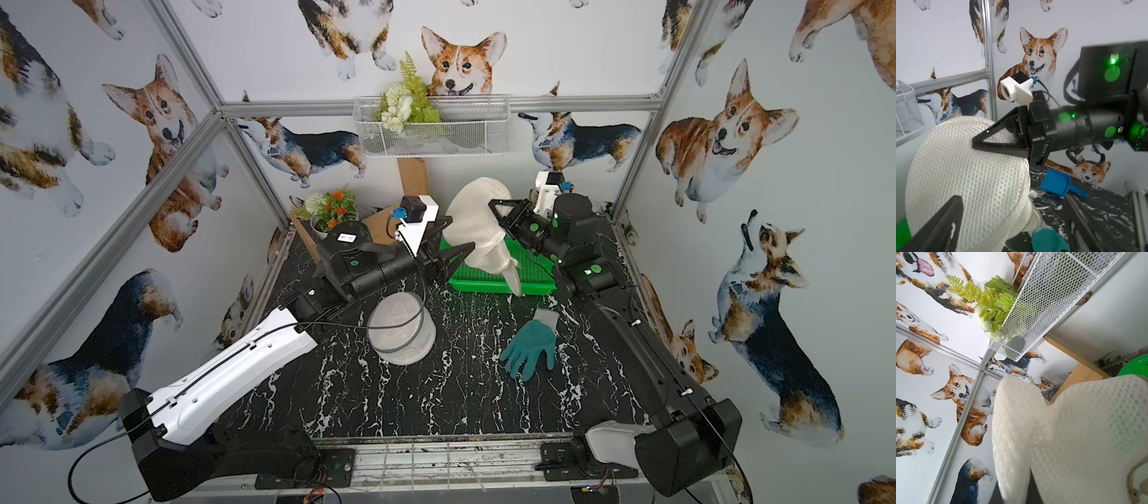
Aligning the TCP with the laundry bag at x=969, y=174 requires a shift to the left.
Ignoring sideways offset, the laundry bag at x=969, y=174 is ahead of the fingertips along the approach axis by 6.6 cm.
